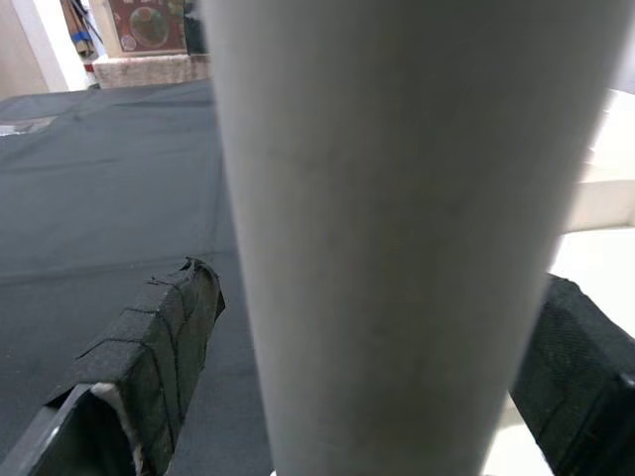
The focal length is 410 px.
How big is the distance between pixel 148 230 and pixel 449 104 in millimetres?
315

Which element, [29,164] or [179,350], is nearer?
[179,350]

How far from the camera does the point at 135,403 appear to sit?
0.207 feet

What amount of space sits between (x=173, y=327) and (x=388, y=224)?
4.9 centimetres

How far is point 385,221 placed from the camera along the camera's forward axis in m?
0.05

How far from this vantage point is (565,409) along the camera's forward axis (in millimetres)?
70

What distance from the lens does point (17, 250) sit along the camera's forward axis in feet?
0.97

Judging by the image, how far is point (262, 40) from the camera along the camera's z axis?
0.140 feet

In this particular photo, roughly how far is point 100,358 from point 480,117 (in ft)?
0.21

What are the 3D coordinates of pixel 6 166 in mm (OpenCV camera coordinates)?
(-351, -82, 448)

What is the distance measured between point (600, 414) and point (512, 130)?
0.05 meters

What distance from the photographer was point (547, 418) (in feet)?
0.24

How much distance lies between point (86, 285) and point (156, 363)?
8.93 inches

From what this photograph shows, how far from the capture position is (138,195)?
14.77 inches

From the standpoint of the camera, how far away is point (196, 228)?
324 millimetres

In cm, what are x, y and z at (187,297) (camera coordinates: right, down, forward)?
(-2.7, 1.2, 8.2)

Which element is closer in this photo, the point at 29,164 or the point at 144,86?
the point at 29,164

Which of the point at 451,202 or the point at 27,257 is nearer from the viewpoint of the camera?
the point at 451,202

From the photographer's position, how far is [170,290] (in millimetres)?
78

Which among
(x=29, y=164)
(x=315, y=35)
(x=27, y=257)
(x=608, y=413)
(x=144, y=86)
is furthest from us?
(x=144, y=86)

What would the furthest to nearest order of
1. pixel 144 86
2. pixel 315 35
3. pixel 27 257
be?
1. pixel 144 86
2. pixel 27 257
3. pixel 315 35

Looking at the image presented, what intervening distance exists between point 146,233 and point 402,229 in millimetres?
306

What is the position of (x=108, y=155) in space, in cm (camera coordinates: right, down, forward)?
(-25.0, -9.9, 47.1)
